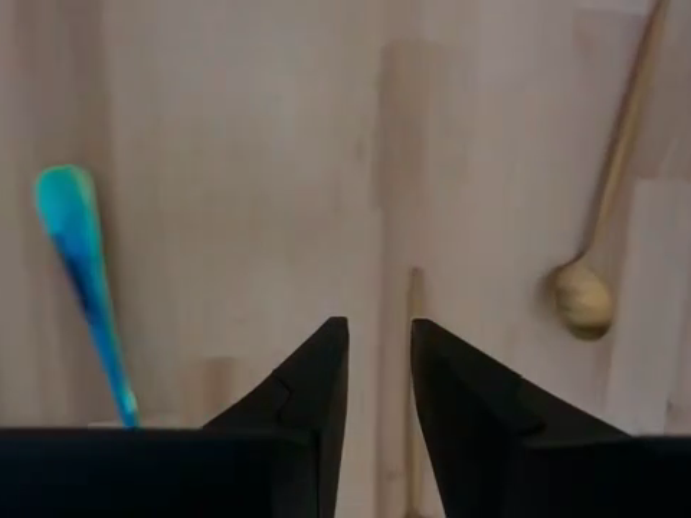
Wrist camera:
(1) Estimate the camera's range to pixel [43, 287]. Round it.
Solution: 18cm
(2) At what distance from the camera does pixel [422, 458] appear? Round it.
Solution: 24cm
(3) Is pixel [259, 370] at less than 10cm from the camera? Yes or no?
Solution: no
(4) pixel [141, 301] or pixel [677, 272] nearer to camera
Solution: pixel [141, 301]
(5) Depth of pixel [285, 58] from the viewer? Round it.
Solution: 19cm
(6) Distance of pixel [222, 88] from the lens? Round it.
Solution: 19cm
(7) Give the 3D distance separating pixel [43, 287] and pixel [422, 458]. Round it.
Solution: 20cm
